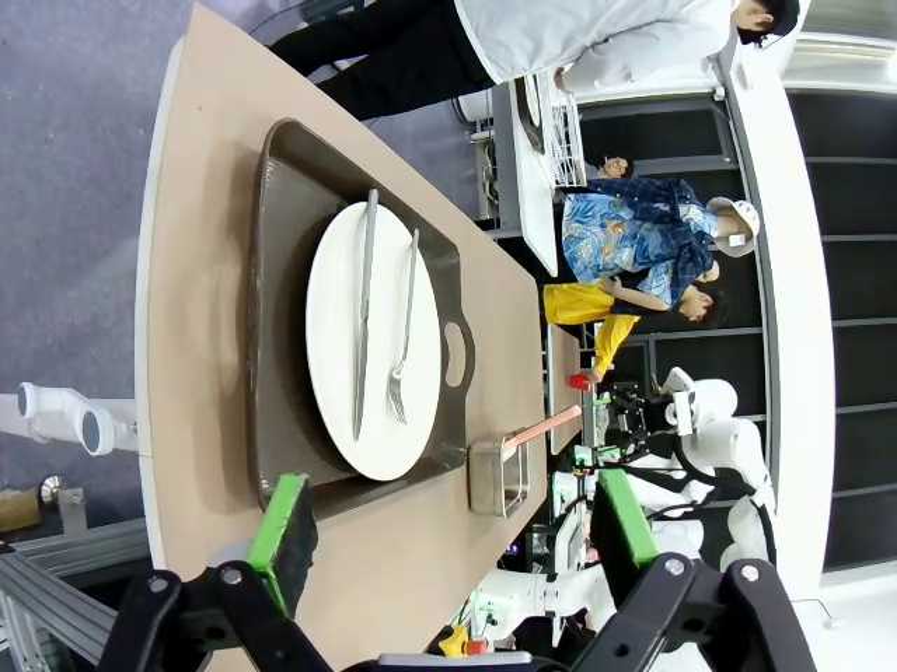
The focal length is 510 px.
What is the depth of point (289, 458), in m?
0.359
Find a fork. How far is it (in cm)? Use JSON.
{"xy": [394, 385], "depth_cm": 49.3}
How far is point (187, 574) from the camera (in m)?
0.253
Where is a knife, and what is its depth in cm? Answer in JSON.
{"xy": [372, 196], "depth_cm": 44.0}
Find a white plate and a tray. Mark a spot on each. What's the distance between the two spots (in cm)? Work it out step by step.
White plate: at (387, 448), depth ≈ 46.4 cm
Tray: at (306, 181), depth ≈ 39.6 cm
Offset in the image plane ≈ 23.9 cm
Depth offset = 46.4 − 39.6 = 6.8 cm
Distance = √(offset in the image plane² + depth offset²) = √(23.9² + 6.8²) = 24.8 cm
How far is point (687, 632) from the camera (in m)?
0.093
